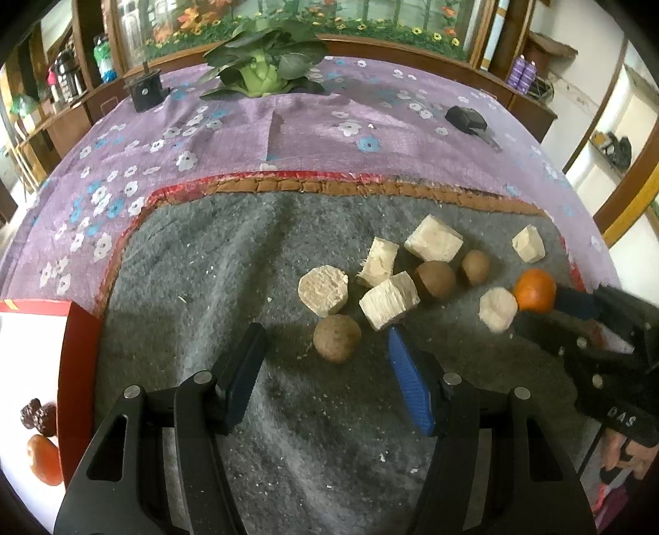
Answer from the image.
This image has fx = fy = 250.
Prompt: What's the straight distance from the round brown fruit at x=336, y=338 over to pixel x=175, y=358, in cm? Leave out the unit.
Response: 8.3

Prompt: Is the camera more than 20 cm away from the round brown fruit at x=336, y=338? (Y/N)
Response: N

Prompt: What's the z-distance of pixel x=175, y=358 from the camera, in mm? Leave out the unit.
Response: 107

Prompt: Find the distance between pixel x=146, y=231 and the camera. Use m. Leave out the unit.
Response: 0.143

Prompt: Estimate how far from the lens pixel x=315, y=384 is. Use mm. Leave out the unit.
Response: 110

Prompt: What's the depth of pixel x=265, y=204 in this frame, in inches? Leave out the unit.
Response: 6.1

